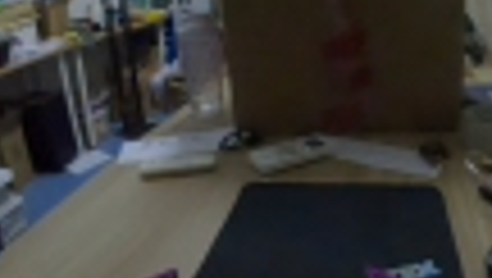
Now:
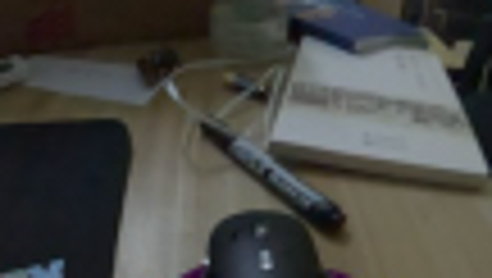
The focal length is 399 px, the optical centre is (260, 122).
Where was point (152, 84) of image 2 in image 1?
[434, 164]
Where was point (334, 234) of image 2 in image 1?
out of view
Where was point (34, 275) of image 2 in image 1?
[416, 268]
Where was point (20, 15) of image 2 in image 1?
[317, 104]
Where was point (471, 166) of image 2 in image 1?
out of view
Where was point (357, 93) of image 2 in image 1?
out of view
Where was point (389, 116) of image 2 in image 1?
out of view
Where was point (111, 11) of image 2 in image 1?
[390, 108]
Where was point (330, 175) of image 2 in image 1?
out of view
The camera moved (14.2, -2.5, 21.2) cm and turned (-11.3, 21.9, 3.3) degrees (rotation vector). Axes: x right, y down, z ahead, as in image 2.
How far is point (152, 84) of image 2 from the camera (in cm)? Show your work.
In image 1: (434, 164)
Lens distortion: too large to triangulate
Depth by eye: about 38.7 cm
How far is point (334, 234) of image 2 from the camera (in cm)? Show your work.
In image 1: out of view, so can't triangulate
Depth by eye: about 23.8 cm
